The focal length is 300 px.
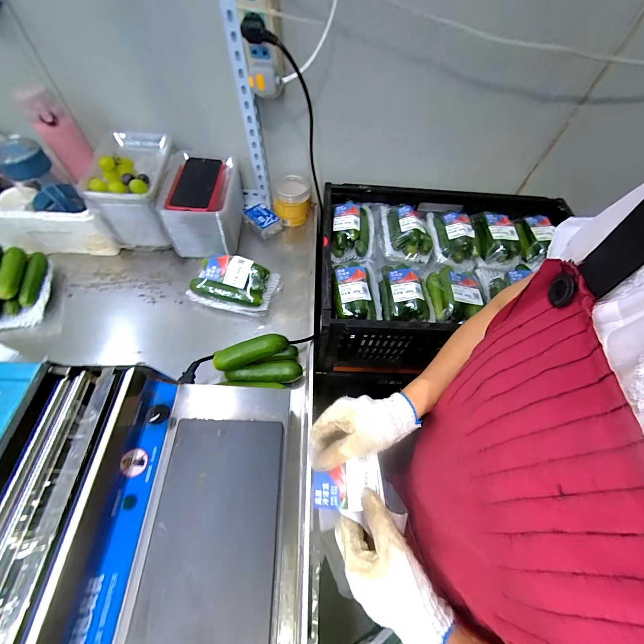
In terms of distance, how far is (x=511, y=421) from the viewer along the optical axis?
21.2 cm

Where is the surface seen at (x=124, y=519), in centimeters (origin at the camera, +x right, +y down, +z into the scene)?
(-20.3, 20.3, 30.5)

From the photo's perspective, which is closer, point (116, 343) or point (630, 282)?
point (630, 282)

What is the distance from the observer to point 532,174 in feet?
2.281

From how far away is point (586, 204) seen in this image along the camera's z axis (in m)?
0.732

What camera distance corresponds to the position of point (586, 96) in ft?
1.859

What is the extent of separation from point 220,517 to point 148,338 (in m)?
0.364

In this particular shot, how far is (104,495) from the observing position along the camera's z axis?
297mm

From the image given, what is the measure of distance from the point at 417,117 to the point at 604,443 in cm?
70.1

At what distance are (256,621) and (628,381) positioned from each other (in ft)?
1.208

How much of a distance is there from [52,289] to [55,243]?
11.3 centimetres

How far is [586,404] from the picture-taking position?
0.563ft

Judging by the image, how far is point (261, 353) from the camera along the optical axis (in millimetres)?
479

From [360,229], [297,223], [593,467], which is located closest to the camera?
[593,467]

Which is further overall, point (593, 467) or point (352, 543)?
point (352, 543)

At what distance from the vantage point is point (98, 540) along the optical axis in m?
0.284

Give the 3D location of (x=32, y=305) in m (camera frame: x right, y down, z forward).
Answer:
(-0.530, -0.030, 0.545)

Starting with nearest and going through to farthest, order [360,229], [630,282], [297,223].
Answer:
1. [630,282]
2. [360,229]
3. [297,223]

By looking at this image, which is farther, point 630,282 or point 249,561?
point 249,561

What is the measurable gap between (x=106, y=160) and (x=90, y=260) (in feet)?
0.747

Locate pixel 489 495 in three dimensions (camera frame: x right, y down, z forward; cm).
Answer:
(12.1, 12.5, 21.5)

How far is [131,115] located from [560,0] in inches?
31.84

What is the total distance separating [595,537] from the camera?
0.152m
